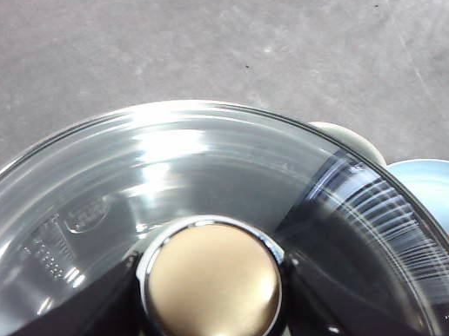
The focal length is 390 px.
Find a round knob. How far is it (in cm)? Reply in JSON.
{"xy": [214, 280], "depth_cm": 11.0}
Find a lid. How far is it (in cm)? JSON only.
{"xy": [57, 219], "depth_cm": 17.8}
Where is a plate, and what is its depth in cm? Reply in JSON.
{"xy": [447, 187], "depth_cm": 37.1}
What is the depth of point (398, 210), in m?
0.175
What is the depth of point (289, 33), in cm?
49.8
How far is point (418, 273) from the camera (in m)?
0.167
